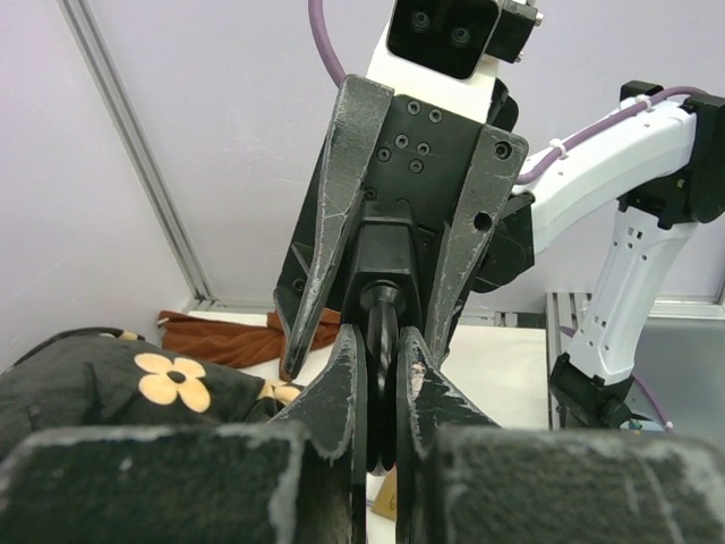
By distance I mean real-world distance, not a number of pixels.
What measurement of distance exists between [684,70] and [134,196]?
896mm

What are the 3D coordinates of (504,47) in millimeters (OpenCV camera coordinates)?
(58, -92, 196)

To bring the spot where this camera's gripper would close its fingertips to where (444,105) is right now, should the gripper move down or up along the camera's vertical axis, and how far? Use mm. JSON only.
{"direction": "up", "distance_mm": 90}

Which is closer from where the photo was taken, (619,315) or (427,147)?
(427,147)

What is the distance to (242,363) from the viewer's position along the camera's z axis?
0.855 meters

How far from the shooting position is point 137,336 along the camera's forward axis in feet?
2.913

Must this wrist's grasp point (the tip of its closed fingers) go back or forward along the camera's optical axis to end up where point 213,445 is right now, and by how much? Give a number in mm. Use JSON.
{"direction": "back", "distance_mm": 114}

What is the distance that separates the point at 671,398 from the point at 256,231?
2.464ft

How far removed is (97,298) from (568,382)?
75.2 cm

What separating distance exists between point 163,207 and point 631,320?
32.82 inches

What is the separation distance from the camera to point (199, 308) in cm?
107.2

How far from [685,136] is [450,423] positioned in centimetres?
41.3

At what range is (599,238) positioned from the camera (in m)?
0.787

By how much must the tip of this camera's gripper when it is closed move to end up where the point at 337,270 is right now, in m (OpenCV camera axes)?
(-0.016, -0.020, 0.020)

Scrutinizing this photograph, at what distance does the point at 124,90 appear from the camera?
853mm

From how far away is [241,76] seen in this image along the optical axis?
0.782m

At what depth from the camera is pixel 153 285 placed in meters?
0.972

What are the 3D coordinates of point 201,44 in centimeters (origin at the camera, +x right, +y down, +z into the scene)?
(-24.9, -35.1, 77.0)

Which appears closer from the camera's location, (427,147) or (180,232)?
(427,147)

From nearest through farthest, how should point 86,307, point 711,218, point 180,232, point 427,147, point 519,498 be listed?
1. point 519,498
2. point 427,147
3. point 711,218
4. point 86,307
5. point 180,232

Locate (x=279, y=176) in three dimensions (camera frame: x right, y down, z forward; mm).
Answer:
(-146, -169, 876)

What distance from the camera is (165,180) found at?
94.6 cm

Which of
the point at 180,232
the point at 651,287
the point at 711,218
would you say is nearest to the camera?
the point at 711,218

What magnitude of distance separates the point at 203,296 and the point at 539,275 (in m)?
0.705

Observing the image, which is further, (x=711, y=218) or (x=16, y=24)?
(x=16, y=24)

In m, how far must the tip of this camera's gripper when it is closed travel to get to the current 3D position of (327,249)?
0.038

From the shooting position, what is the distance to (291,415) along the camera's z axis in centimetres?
8.3
